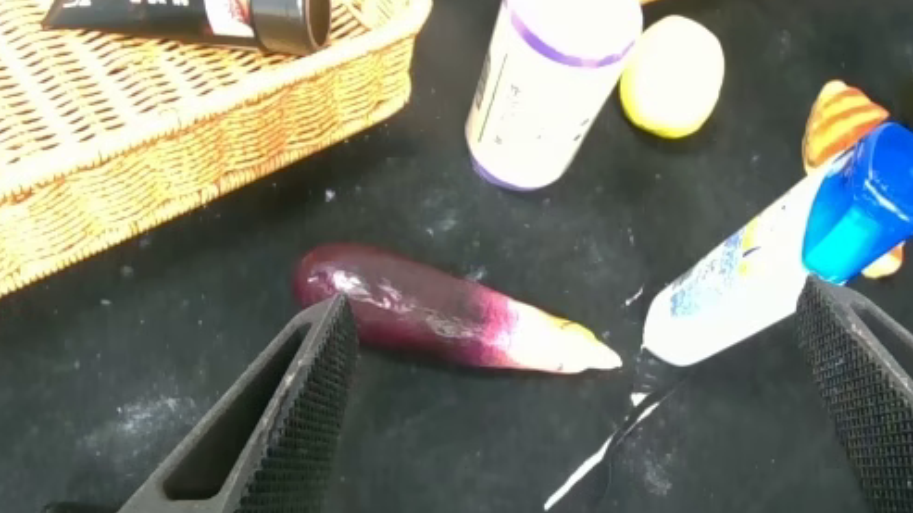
Out of the eggplant and the blue cap, closest to the camera is the blue cap.
The physical width of the eggplant comes out to 0.039 m.
At full length, the eggplant measures close to 0.151 m.
